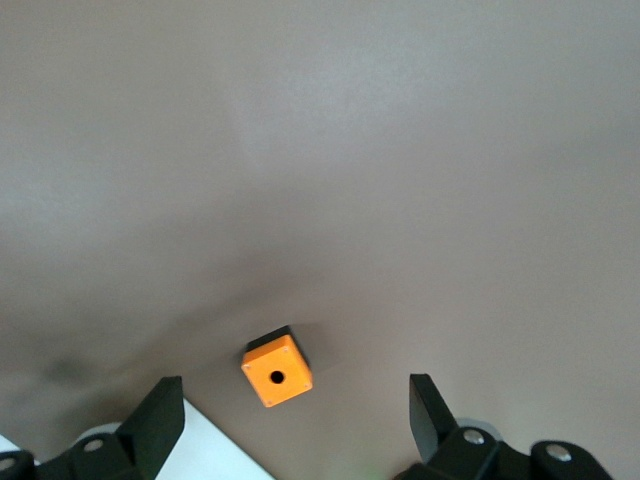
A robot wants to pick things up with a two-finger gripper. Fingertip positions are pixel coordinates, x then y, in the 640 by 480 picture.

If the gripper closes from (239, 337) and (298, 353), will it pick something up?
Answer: No

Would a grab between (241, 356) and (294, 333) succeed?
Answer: Yes

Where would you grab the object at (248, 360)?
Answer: [[239, 352], [298, 339]]

